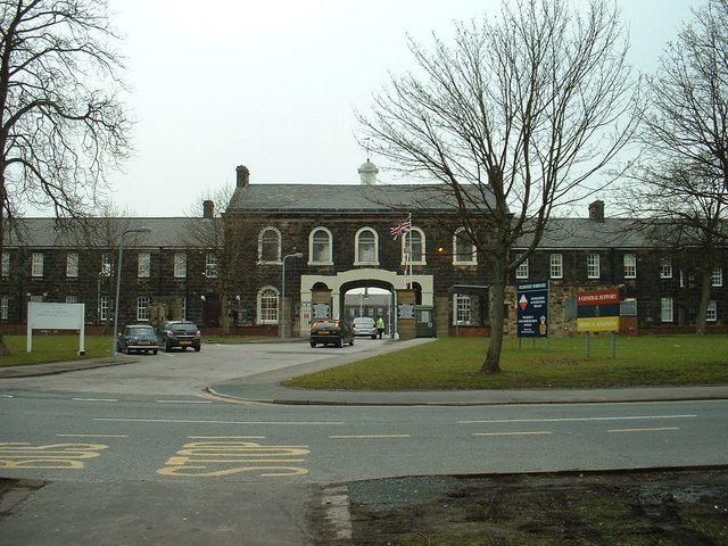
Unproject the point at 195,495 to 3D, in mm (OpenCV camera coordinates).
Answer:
(-1715, 2258, 7211)

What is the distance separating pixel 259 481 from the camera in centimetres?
786

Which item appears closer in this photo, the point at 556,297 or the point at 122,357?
the point at 122,357

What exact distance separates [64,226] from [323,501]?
25.1 m

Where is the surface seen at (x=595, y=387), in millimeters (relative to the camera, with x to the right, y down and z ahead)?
(6036, 2981, 18516)

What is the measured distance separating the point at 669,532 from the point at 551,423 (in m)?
6.77

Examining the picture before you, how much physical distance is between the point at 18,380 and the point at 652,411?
58.1 ft

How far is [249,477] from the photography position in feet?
26.6

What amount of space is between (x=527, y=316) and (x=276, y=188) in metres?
37.8

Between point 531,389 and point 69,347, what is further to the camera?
point 69,347

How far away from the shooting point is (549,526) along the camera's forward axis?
5.86 m

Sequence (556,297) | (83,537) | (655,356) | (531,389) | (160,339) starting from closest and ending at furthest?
(83,537) < (531,389) < (655,356) < (160,339) < (556,297)

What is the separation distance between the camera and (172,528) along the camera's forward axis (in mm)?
6090

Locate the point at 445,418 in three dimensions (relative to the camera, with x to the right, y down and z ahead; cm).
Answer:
(153, 273, 1335)

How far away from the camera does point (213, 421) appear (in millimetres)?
12812

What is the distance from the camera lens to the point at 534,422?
12.5 m

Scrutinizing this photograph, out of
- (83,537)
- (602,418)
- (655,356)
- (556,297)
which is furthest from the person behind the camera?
(556,297)

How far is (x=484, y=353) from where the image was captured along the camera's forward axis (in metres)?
30.5

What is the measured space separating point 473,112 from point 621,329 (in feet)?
141

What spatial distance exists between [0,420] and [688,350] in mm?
26288

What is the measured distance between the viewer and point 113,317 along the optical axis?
204 feet

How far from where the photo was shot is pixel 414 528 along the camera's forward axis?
588 centimetres

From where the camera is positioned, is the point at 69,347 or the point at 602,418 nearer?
the point at 602,418
